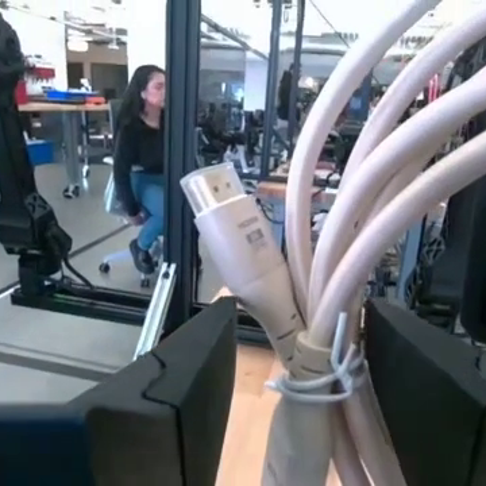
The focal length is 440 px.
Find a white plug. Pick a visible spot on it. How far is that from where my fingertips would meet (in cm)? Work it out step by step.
Where the fingertips would meet: at (307, 315), depth ≈ 10.9 cm
White plug: at (232, 223), depth ≈ 10.6 cm
Forward = object depth − fingertip depth = 10.6 − 10.9 = -0.3 cm
Right of the fingertips ≈ -1.8 cm
Down from the fingertips ≈ -2.3 cm
Total distance = √(forward² + right² + down²) = √((-0.3)² + (-1.8)² + (-2.3)²) = 2.9 cm
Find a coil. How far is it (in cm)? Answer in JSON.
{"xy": [307, 365], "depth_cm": 10.3}
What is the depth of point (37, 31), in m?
4.279
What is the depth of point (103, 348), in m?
2.072
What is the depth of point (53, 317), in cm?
233.5
